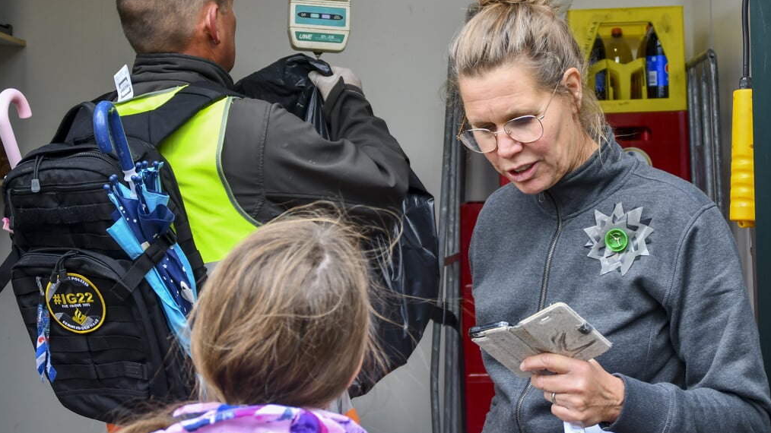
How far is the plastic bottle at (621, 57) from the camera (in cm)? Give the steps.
Endpoints: (620, 27), (620, 99)
Real size ≈ 21.7 cm
Size in pixels = 99 − 27 = 72 px
Focal length ≈ 910 px
Distance from the camera = focal length × real size / size in pixels = 910 × 21.7 / 72 = 274.3 cm
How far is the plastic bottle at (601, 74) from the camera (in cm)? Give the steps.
Endpoints: (597, 35), (599, 100)
Real size ≈ 19.8 cm
Size in pixels = √((599 − 597)² + (100 − 35)²) = 65 px
Distance from the camera = focal length × real size / size in pixels = 910 × 19.8 / 65 = 277.2 cm
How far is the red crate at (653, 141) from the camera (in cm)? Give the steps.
Endpoints: (607, 120), (688, 121)
Real size ≈ 23.8 cm
Size in pixels = √((688 − 607)² + (121 − 120)²) = 81 px
Distance from the camera = focal length × real size / size in pixels = 910 × 23.8 / 81 = 267.4 cm
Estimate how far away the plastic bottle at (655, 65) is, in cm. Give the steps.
Endpoints: (650, 23), (654, 98)
Real size ≈ 22.1 cm
Size in pixels = √((654 − 650)² + (98 − 23)²) = 75 px
Distance from the camera = focal length × real size / size in pixels = 910 × 22.1 / 75 = 268.1 cm
